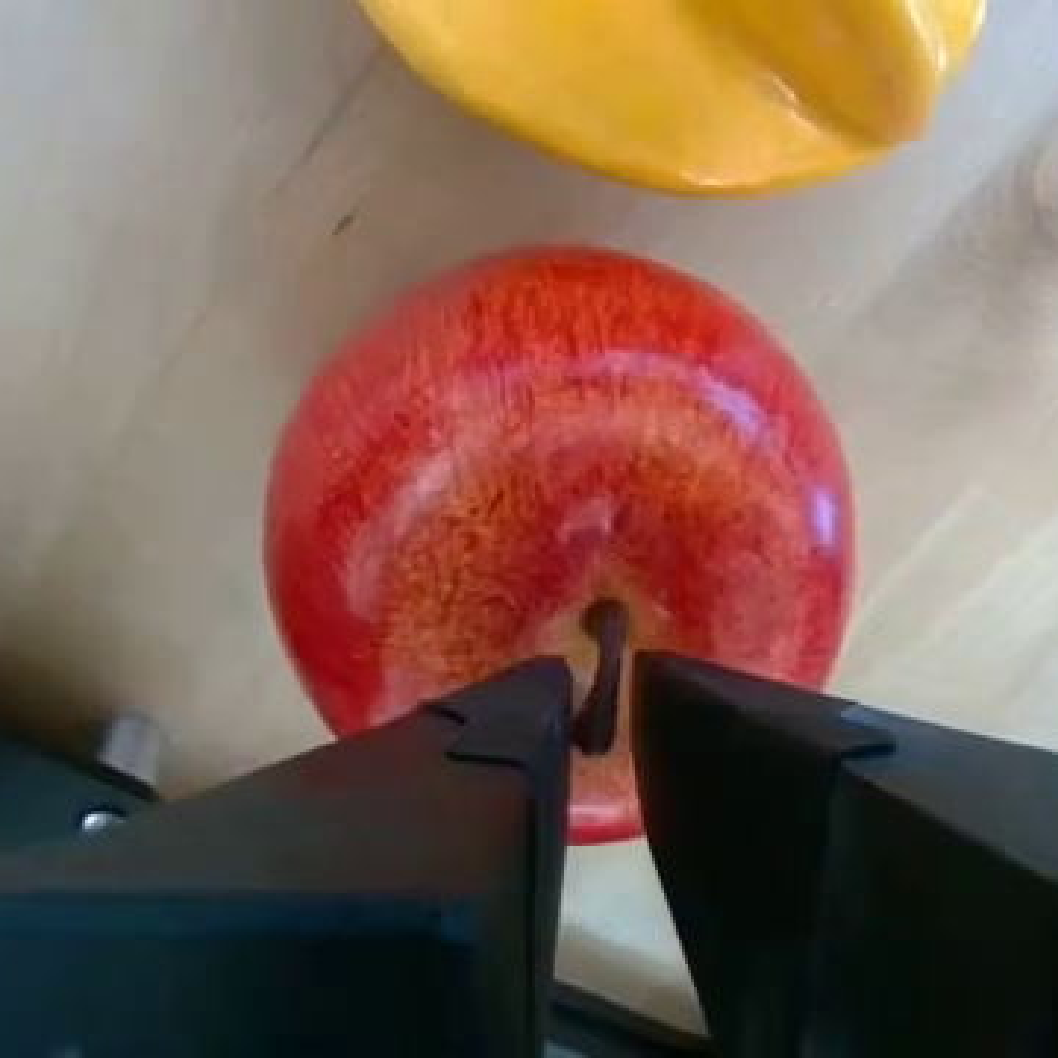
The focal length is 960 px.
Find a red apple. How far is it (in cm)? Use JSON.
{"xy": [553, 530], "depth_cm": 10.7}
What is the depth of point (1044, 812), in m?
0.05
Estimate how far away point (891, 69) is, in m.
0.11
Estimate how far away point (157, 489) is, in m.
0.16
